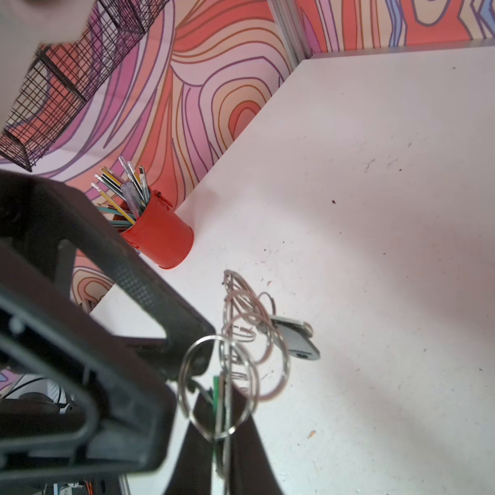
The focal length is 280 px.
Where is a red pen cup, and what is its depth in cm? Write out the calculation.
Position in the image: (161, 236)
Opposite edges: (140, 215), (189, 251)
Apparent span = √((189 − 140)² + (251 − 215)²) = 61 px
Actual span ≈ 10.8 cm
Distance = focal length × actual span ÷ apparent span = 280 × 10.8 ÷ 61 = 49.6 cm
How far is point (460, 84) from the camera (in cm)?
36.6
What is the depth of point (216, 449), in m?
0.07
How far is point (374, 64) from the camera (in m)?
0.48
